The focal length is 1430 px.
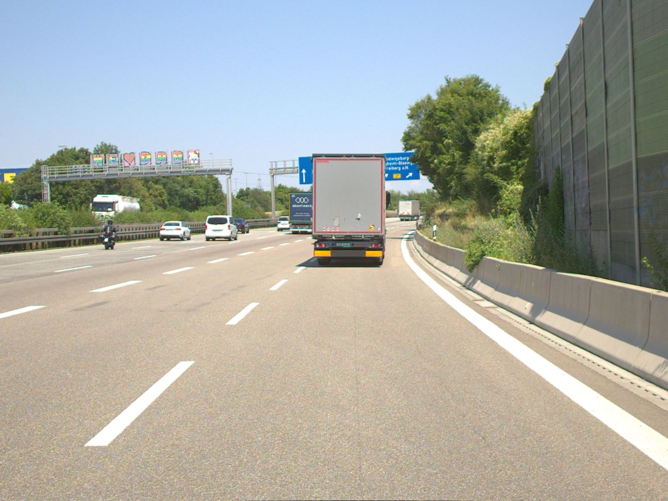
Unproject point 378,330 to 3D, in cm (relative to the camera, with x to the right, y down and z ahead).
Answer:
(64, 114, 2042)

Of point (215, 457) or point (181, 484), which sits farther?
point (215, 457)

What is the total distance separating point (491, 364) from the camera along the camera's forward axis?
15.6m

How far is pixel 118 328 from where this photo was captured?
21.1 m

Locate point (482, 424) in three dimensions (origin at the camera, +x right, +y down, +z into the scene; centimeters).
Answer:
(115, 134, 1104)

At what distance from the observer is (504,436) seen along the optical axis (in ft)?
33.8

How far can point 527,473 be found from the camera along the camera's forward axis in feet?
28.7

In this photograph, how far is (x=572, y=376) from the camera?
14.4 m

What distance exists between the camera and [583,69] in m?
31.0

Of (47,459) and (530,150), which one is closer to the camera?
(47,459)

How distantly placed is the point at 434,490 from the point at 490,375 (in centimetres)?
632

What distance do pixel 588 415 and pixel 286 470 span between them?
345 cm

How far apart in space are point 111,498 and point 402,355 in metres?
8.83

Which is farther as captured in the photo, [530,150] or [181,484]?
[530,150]

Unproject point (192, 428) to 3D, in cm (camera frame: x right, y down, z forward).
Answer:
(-106, 133, 1078)

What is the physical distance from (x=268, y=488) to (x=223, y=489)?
10.3 inches

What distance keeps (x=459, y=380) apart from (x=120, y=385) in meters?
3.29

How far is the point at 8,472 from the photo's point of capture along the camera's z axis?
8.90 meters

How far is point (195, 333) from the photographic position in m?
20.1

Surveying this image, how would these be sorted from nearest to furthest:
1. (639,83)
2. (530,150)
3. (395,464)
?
(395,464)
(639,83)
(530,150)

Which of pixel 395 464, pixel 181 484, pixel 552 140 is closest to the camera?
pixel 181 484

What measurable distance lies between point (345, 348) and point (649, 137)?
524 cm

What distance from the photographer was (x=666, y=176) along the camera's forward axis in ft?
61.1
